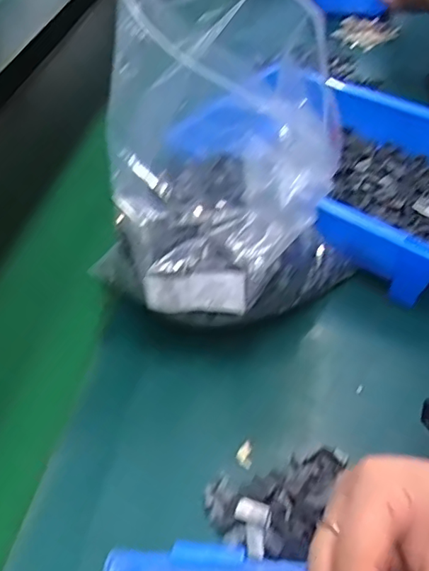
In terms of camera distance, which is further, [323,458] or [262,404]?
[262,404]

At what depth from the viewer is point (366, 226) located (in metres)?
0.47

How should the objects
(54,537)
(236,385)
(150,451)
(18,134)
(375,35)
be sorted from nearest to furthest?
1. (54,537)
2. (150,451)
3. (236,385)
4. (18,134)
5. (375,35)

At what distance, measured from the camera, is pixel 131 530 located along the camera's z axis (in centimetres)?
38.4

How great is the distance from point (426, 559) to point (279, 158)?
0.29 meters

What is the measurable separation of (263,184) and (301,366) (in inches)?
5.94

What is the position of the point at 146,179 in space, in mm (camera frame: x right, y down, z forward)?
(-46, -72, 382)

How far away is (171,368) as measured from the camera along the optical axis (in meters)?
0.46

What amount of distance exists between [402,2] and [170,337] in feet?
2.02

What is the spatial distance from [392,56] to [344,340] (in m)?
0.67

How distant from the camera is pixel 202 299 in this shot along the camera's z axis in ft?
1.38

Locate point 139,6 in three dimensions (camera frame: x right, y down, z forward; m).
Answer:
(-0.044, -0.166, 0.333)

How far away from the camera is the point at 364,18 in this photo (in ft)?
3.06

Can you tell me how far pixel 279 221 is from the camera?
0.41 meters

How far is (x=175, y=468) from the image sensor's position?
406 millimetres

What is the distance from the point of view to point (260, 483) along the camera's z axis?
38.5cm

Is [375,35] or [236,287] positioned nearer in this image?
[236,287]

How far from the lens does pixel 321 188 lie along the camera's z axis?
429mm

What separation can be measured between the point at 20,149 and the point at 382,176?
397 mm

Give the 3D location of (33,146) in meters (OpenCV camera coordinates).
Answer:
(-0.201, -0.154, 0.628)

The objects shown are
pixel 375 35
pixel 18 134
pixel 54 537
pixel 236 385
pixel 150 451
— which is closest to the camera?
pixel 54 537

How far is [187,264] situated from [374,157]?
0.32 metres
